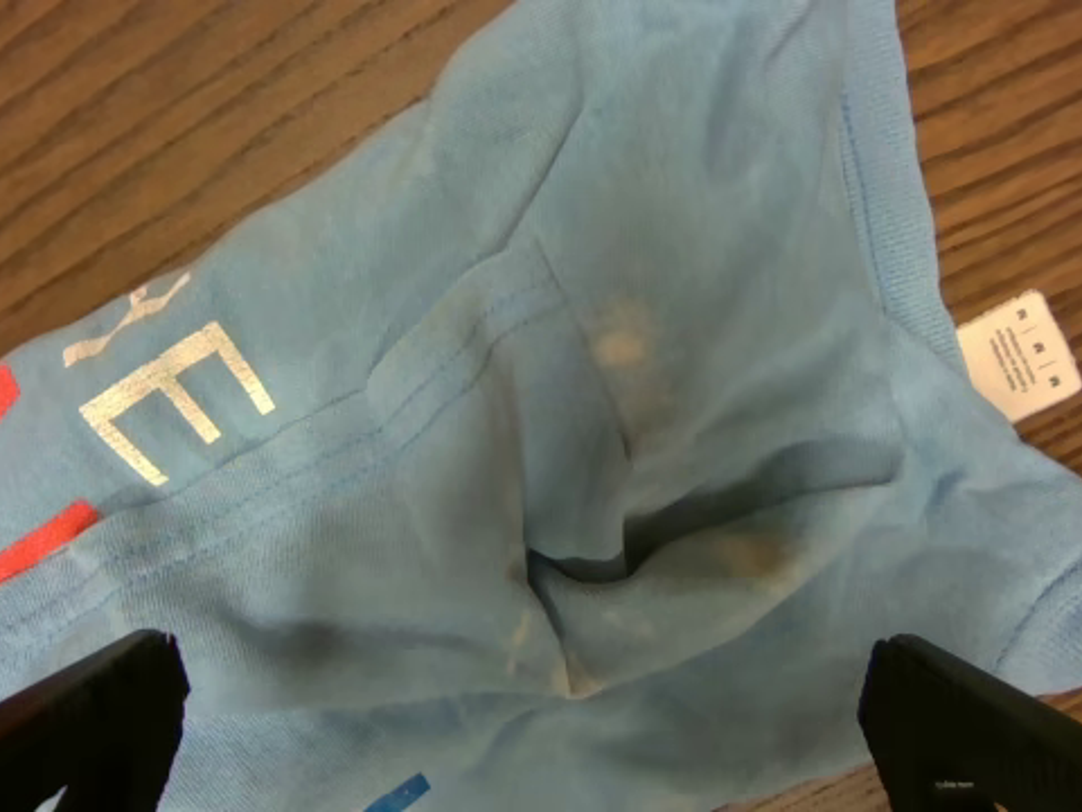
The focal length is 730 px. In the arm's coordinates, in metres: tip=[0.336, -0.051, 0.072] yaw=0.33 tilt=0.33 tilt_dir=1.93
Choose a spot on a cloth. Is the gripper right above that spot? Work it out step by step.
Cloth: pixel (533, 454)
Going straight down, the gripper lands at: (525, 537)
Error right in the image ≈ 0.001 m
Error up in the image ≈ 0.018 m
Image right, in the arm's axes = (cos(yaw), sin(yaw)) = (cos(0.33), sin(0.33)) = (0.946, 0.324)
Image up, in the arm's axes = (-sin(yaw), cos(yaw)) = (-0.324, 0.946)
Move = error right × image right + error up × image up = 0.001 × (0.946, 0.324) + 0.018 × (-0.324, 0.946) = (-0.005, 0.017) m
Target = tip + move = (0.336, -0.051) + (-0.005, 0.017) = (0.331, -0.034) m
Length of the move = √((-0.005)² + 0.017²) = 0.018 m
Lined up (within 0.02 m)? 0.018 < 0.02, so yes
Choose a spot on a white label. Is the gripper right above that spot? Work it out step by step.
White label: pixel (1013, 341)
Going straight down, the gripper lands at: (525, 537)
Error right in the image ≈ 0.113 m
Error up in the image ≈ 0.043 m
Image right, in the arm's axes = (cos(yaw), sin(yaw)) = (cos(0.33), sin(0.33)) = (0.946, 0.324)
Image up, in the arm's axes = (-sin(yaw), cos(yaw)) = (-0.324, 0.946)
Move = error right × image right + error up × image up = 0.113 × (0.946, 0.324) + 0.043 × (-0.324, 0.946) = (0.093, 0.077) m
Target = tip + move = (0.336, -0.051) + (0.093, 0.077) = (0.429, 0.026) m
Length of the move = √(0.093² + 0.077²) = 0.121 m
Lined up (within 0.02 m)? 0.121 ≥ 0.02, so no
